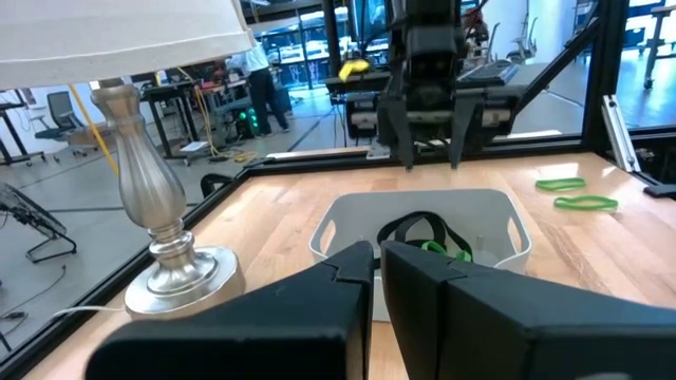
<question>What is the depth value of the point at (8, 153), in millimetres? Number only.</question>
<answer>3920</answer>
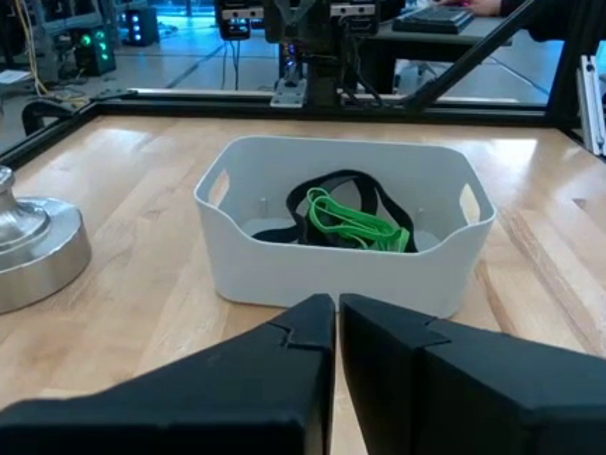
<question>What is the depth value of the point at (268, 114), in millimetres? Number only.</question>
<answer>713</answer>
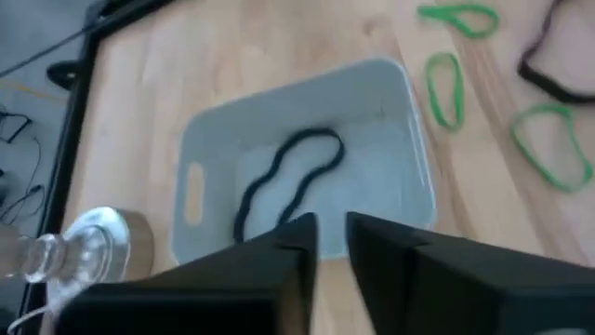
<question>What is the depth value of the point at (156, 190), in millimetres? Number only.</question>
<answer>376</answer>
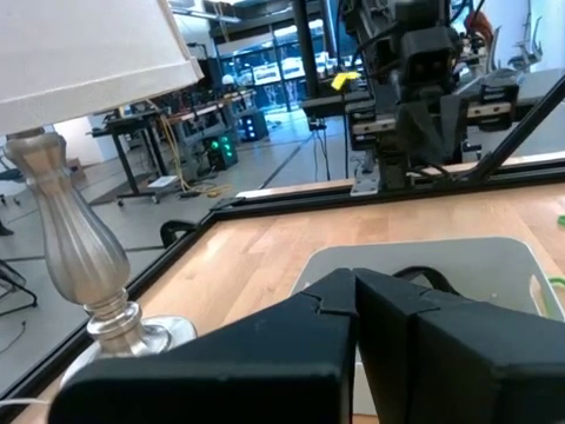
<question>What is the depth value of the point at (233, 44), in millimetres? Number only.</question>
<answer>4821</answer>
